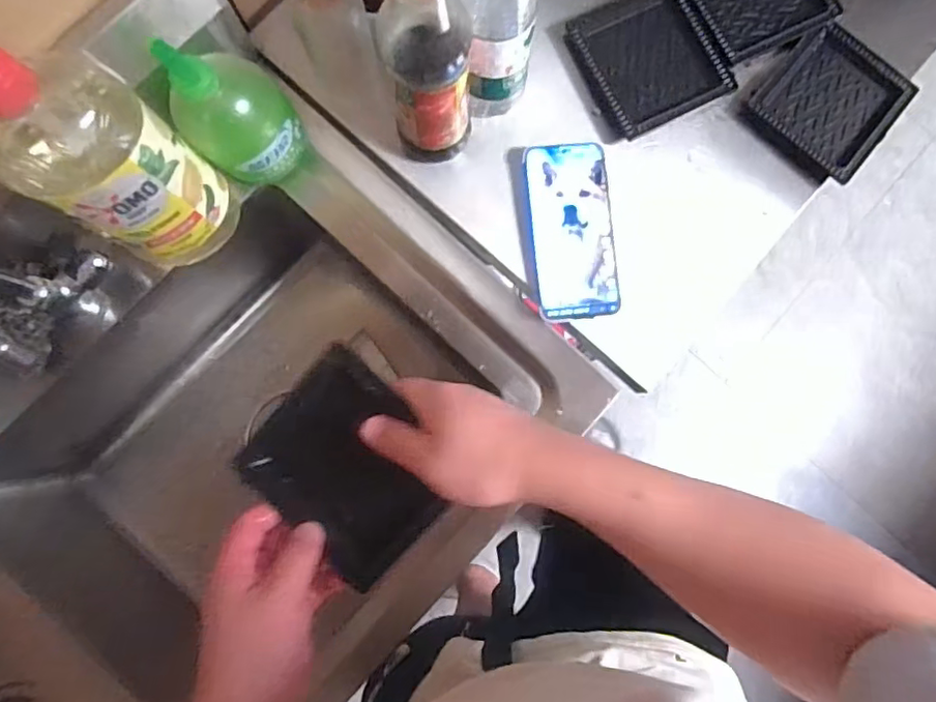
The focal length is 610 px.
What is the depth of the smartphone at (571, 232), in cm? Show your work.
Edges: (561, 144), (580, 319)
True size parallel to the image plane ~ 16.5 cm
Size in the image = sqrt((580 - 561)**2 + (319 - 144)**2) = 176 px
Distance = focal length * true size / size in the image = 610 * 16.5 / 176 = 57.2 cm
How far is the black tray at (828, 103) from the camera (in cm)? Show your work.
Edges: (869, 49), (784, 155)
True size parallel to the image plane ~ 13.6 cm
Size in the image = sqrt((869 - 784)**2 + (155 - 49)**2) = 136 px
Distance = focal length * true size / size in the image = 610 * 13.6 / 136 = 61.0 cm
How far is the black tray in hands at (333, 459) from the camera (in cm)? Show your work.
Edges: (282, 396), (422, 536)
True size parallel to the image plane ~ 13.7 cm
Size in the image = sqrt((422 - 282)**2 + (536 - 396)**2) = 198 px
Distance = focal length * true size / size in the image = 610 * 13.7 / 198 = 42.2 cm
